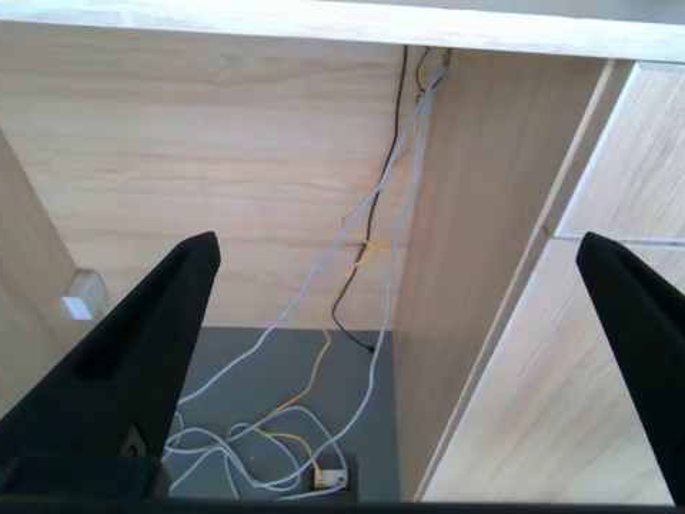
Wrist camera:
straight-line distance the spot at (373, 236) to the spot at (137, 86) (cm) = 50.0
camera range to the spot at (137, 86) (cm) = 78.9
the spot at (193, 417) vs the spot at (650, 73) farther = spot at (193, 417)
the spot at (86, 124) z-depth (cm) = 84.1
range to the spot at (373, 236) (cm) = 98.6
